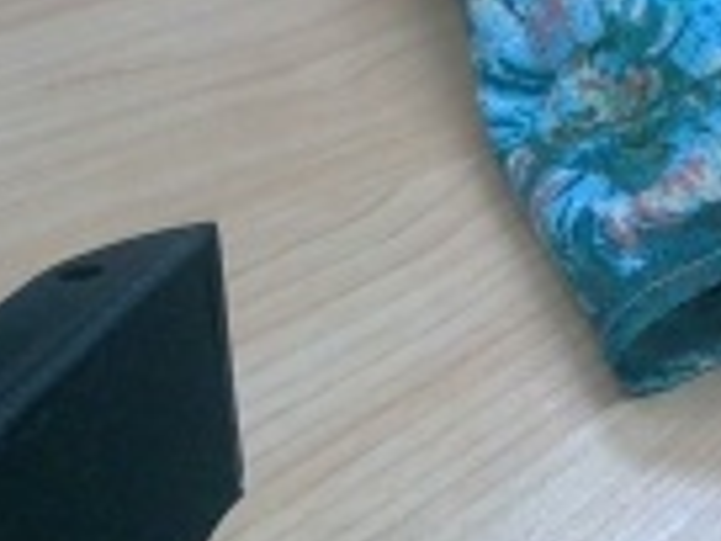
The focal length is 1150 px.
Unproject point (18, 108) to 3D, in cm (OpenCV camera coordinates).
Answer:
(-7.6, -3.8, 29.1)

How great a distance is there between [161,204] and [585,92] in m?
0.09

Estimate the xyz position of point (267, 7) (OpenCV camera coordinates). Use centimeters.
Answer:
(-2.4, -7.2, 32.6)

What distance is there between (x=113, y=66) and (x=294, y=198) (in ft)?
0.27

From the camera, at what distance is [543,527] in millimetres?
168

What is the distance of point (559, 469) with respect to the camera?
0.18 meters

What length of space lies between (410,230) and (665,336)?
63mm

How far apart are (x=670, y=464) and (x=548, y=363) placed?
0.03m

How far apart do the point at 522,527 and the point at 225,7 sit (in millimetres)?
202

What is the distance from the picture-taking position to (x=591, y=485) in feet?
0.57

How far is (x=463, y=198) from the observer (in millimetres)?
239

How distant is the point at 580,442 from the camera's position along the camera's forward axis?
0.18 m

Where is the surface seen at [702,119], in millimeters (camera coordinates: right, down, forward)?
(64, -28, 210)

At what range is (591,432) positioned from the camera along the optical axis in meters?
0.18

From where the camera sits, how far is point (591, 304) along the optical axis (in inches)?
7.40

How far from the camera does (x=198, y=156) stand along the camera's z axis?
0.866 ft

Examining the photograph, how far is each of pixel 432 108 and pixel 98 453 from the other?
7.91 inches

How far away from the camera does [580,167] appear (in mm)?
215
